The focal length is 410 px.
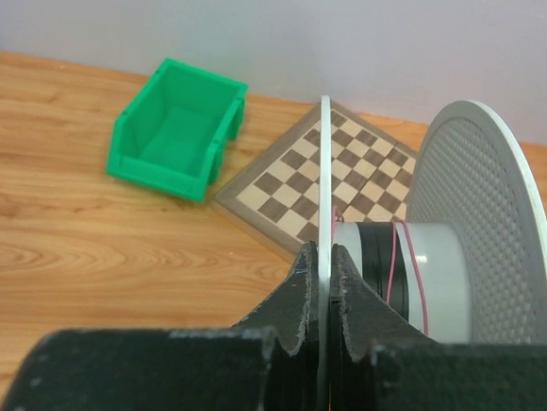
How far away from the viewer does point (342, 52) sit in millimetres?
629

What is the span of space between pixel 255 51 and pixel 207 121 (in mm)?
131

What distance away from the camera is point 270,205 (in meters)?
0.54

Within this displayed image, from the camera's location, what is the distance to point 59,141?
1.894 feet

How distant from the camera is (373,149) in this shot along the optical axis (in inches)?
24.89

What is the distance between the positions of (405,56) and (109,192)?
1.561ft

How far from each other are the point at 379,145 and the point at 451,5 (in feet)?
0.75

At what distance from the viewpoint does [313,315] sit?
8.8 centimetres

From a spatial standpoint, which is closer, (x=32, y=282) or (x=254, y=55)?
(x=32, y=282)

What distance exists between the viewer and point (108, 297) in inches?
18.23

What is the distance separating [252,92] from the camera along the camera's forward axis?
69.8cm

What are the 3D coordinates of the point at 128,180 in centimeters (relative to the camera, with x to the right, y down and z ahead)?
(-17.3, -3.0, 52.4)

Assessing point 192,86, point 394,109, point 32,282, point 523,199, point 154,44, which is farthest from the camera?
point 394,109

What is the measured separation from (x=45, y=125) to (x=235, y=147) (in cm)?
25.0

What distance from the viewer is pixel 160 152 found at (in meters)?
0.59

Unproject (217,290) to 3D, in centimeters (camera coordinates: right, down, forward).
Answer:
(-6.3, 9.8, 48.4)

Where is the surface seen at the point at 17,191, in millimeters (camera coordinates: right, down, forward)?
(-299, -17, 525)

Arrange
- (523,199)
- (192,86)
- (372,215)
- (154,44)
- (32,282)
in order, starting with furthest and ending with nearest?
1. (154,44)
2. (192,86)
3. (372,215)
4. (32,282)
5. (523,199)

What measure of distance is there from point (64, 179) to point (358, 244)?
0.47 meters

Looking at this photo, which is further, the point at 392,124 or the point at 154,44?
the point at 392,124

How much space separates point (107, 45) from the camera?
2.116 ft

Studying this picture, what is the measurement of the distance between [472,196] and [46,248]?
46.9cm

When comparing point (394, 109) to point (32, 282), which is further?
point (394, 109)
